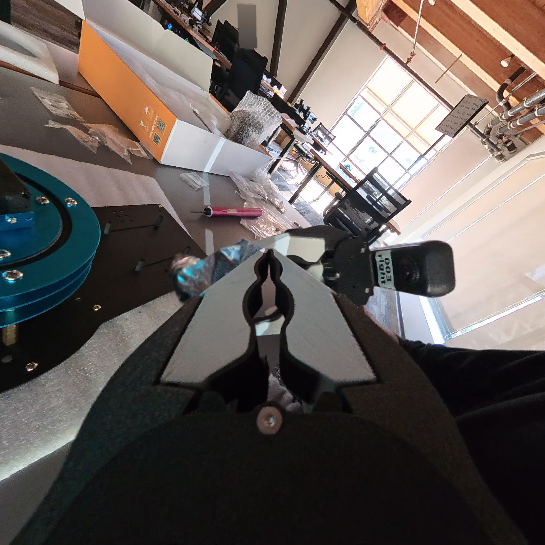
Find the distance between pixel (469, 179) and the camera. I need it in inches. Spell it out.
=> One hundred ninety-three inches.
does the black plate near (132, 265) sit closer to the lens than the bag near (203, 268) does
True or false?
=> False.
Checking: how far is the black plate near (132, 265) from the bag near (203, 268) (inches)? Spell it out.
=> Five inches.
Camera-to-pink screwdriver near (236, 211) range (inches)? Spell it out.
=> Eighteen inches.
